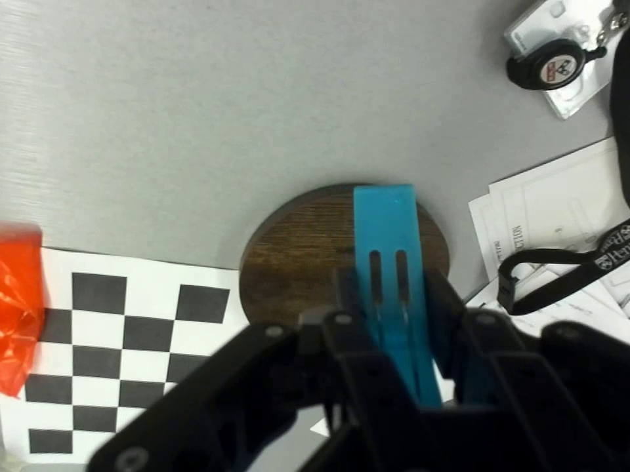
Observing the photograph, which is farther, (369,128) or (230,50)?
(369,128)

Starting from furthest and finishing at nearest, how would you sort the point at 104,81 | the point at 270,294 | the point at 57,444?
1. the point at 57,444
2. the point at 270,294
3. the point at 104,81

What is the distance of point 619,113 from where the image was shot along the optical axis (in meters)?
0.33

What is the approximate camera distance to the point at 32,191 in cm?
31.3

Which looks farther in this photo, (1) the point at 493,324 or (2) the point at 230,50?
(2) the point at 230,50

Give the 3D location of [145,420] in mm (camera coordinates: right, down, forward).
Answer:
(-32, 35, 90)

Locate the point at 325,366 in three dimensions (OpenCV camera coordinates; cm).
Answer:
(0.2, 3.2, 12.0)

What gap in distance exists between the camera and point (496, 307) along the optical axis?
1.391ft

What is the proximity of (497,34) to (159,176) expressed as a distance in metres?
0.23

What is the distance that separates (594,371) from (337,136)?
0.24 meters

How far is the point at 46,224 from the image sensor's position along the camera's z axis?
327 millimetres

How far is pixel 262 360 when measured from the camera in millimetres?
108

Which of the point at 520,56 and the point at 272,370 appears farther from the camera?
the point at 520,56

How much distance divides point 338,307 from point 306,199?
20.2 centimetres

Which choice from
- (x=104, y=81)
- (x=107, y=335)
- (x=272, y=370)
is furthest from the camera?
(x=107, y=335)

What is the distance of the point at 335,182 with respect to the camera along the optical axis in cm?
34.0

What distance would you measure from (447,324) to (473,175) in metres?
0.24

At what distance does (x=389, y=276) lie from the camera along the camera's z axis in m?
0.16

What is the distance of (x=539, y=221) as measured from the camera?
0.39 metres

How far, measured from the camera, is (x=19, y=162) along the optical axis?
0.984 ft

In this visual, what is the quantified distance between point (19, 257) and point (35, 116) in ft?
0.34

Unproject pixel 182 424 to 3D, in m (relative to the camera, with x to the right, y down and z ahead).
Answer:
(-0.025, 0.035, 0.089)

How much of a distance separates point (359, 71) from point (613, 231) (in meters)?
0.25
